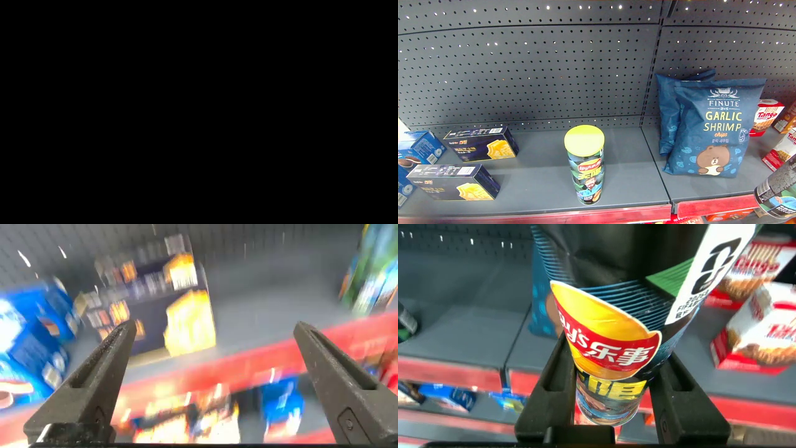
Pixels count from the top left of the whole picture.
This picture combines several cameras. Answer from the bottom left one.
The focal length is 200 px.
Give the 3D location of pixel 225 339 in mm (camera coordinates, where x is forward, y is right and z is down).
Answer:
(292, 40, 1)

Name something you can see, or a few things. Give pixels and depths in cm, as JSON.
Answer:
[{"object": "dark biscuit boxes", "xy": [155, 304], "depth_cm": 21.9}]

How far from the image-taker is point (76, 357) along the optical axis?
1.025 feet

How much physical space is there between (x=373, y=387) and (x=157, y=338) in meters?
0.206

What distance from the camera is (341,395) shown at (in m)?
0.080

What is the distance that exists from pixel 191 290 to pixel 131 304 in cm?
6.6

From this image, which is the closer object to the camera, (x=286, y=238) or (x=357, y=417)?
(x=357, y=417)

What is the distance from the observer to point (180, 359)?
267 millimetres

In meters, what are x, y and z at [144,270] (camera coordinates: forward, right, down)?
(0.313, -0.083, -0.106)

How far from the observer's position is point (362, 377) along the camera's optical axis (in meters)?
0.080

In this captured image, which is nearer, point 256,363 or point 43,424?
point 43,424

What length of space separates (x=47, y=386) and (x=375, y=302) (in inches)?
18.21

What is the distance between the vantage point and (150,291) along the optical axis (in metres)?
0.223

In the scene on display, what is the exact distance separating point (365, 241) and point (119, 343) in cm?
32.4

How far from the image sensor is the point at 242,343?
0.282 meters

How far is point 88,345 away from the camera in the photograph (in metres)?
0.330

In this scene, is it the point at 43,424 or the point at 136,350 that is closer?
the point at 43,424

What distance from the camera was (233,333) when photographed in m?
0.298
